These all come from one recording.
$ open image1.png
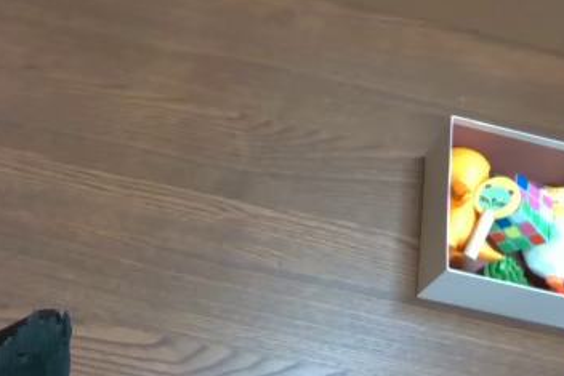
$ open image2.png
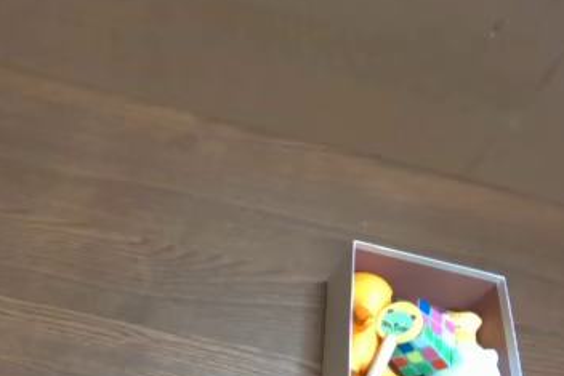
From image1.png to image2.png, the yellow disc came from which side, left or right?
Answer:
Right.
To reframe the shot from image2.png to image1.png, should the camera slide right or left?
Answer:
Left.
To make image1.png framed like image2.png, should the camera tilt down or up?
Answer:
Up.
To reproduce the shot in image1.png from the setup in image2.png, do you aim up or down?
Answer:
Down.
